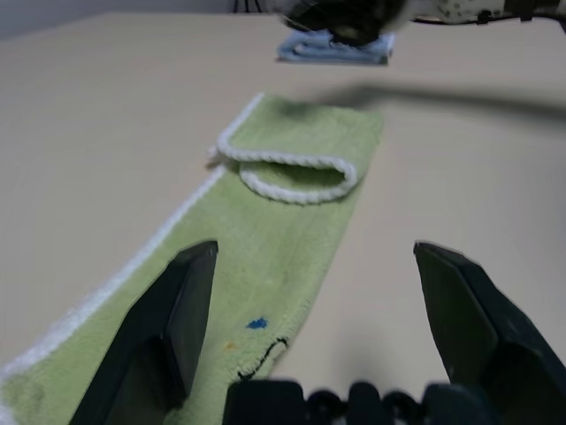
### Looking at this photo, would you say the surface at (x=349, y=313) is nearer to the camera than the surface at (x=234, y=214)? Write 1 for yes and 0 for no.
1

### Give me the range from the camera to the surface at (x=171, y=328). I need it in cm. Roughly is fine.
8 cm.

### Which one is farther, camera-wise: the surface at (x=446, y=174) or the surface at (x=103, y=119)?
The surface at (x=103, y=119).

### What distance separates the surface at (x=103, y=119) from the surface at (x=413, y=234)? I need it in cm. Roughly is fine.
38 cm.

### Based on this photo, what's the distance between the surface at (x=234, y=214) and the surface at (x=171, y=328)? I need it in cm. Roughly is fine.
19 cm.

